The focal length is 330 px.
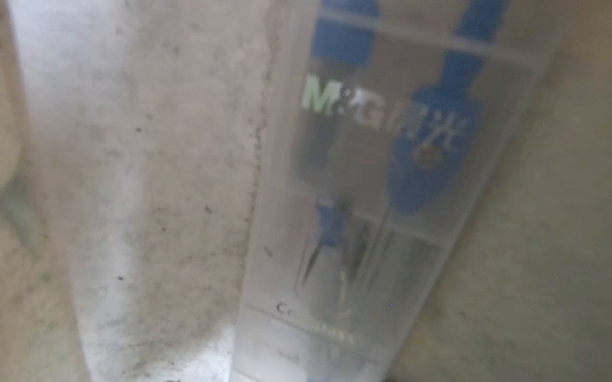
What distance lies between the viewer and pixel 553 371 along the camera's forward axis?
7.2 cm

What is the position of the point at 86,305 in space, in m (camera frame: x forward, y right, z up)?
(0.102, -0.073, -0.036)

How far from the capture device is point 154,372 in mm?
107

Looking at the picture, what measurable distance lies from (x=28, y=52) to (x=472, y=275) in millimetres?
113

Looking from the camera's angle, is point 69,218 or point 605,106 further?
point 69,218

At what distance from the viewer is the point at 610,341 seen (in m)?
0.066

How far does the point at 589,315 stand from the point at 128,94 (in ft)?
0.351

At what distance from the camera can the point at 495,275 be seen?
0.072 meters

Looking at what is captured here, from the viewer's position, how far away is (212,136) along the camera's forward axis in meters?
0.074

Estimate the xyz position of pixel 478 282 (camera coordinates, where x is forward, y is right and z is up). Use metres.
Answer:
(0.073, 0.038, -0.019)

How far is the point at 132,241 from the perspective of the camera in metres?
0.089

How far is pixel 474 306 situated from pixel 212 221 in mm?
65

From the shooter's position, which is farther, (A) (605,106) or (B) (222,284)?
(B) (222,284)

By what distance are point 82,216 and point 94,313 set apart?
0.114 feet

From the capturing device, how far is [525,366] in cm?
7.5

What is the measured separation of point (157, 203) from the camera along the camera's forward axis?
8.3 cm

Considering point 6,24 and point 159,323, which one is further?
point 159,323

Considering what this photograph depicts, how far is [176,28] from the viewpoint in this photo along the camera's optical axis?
68mm

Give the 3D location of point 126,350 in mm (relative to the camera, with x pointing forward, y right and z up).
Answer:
(106, -62, -52)

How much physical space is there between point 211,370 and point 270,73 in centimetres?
8.7

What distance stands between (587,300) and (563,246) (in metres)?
0.011
